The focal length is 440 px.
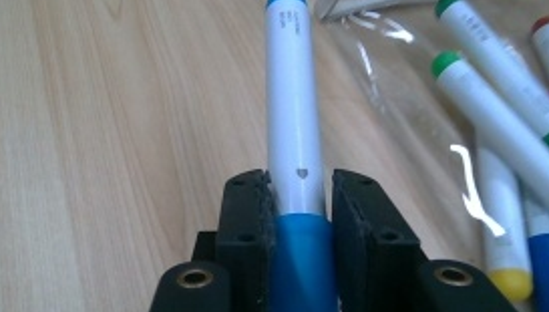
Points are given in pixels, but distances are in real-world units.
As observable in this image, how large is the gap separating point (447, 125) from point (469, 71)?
0.03 metres

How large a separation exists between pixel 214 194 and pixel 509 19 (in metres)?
0.21

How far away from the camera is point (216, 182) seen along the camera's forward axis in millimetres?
189

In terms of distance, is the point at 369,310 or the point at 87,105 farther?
the point at 87,105

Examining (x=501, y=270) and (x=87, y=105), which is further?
(x=87, y=105)

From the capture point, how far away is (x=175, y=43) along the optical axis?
9.20 inches

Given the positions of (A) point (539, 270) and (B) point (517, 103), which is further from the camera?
(B) point (517, 103)

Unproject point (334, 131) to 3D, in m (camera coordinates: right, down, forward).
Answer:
(0.029, -0.011, 0.211)

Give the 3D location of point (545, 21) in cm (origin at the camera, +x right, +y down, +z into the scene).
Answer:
(15.3, -7.6, 25.2)

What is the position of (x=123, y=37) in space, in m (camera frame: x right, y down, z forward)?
(-0.080, -0.063, 0.232)

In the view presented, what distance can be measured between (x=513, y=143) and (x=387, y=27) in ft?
0.34

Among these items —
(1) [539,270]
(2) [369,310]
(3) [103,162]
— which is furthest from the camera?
(3) [103,162]

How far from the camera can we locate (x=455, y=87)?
200mm

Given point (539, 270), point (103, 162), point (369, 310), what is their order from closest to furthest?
point (369, 310)
point (539, 270)
point (103, 162)

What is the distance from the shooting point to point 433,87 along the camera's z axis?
0.764 ft

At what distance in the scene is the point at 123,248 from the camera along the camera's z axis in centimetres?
16.9

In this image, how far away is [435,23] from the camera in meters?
0.26

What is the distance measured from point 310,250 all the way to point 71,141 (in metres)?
0.14

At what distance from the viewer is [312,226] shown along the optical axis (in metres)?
0.09

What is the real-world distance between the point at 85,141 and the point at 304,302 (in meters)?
0.15

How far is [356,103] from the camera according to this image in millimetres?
222

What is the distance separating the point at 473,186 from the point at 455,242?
0.03 meters

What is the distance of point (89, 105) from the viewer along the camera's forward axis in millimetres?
205
